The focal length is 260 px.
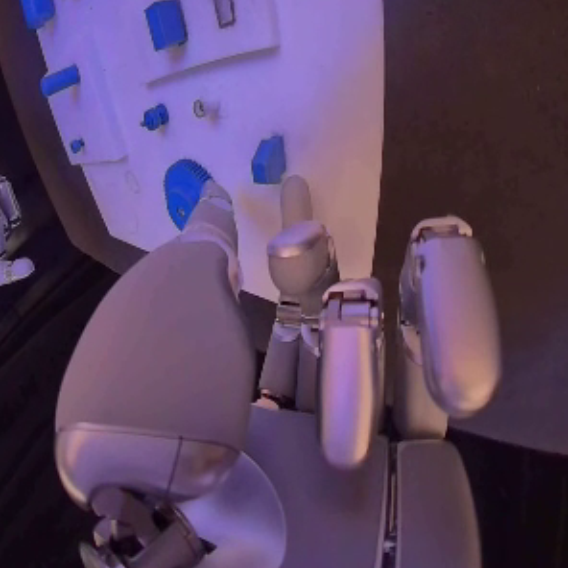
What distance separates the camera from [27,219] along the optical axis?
0.69 metres

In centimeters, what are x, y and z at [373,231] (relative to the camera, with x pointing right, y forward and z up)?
(5.2, 14.8, 2.4)

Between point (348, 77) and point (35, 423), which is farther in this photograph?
point (35, 423)

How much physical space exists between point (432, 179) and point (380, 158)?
28 millimetres

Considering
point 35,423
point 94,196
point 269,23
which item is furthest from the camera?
point 35,423

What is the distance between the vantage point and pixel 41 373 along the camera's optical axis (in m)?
0.62

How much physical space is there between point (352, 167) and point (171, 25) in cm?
11.9

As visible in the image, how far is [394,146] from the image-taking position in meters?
0.12

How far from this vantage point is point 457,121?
9.7cm

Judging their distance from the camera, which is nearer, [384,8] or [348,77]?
[384,8]

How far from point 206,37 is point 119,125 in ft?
0.43

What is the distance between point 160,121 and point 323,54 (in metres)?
0.13

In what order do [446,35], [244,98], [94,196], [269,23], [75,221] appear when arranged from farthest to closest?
[75,221], [94,196], [244,98], [269,23], [446,35]

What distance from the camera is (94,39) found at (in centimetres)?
14.4

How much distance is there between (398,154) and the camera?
0.388 ft

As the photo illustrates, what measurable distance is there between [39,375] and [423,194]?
105.9 cm

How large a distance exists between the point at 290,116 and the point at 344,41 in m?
0.04

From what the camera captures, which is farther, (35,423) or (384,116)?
(35,423)

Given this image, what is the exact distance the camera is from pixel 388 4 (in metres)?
0.08

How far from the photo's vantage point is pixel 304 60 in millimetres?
111

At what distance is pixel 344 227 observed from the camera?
156mm

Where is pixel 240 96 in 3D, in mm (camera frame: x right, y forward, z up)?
(-24, 136, 88)

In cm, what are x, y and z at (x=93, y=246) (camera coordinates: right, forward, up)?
(-34.7, 39.6, 5.0)
